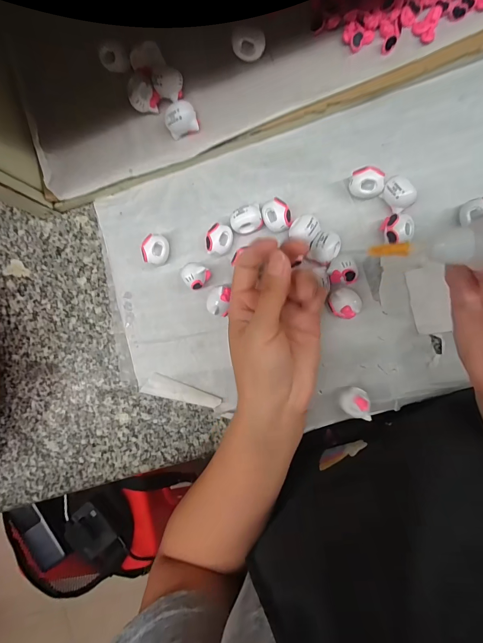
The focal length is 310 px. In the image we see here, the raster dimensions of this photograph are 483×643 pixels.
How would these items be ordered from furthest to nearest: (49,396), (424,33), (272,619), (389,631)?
(49,396) > (424,33) > (272,619) > (389,631)

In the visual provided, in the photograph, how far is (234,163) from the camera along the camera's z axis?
26.5cm

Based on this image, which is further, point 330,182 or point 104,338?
point 104,338

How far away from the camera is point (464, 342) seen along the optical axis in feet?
0.614

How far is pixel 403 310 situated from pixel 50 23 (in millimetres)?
387

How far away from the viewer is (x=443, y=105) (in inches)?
9.61

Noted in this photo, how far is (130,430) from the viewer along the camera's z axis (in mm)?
286

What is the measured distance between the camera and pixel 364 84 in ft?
0.790

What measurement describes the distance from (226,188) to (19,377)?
0.855ft

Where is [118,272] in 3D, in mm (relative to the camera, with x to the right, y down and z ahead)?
(-109, -44, 278)

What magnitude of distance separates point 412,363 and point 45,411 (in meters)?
0.330

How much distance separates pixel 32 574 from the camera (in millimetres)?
526

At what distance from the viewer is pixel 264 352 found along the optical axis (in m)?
0.191

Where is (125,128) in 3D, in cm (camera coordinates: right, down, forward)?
(-9.6, -16.0, 25.9)

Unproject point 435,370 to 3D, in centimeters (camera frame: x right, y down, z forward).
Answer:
(15.4, 3.9, 24.9)

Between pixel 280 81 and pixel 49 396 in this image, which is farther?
pixel 49 396

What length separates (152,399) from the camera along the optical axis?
0.929 feet

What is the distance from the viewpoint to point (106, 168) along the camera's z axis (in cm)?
26.1

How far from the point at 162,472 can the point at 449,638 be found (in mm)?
518

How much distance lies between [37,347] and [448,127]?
1.305 ft

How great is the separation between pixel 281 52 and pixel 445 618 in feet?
1.199

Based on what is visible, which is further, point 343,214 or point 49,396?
point 49,396

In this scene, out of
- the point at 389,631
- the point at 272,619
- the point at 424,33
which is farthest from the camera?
the point at 424,33
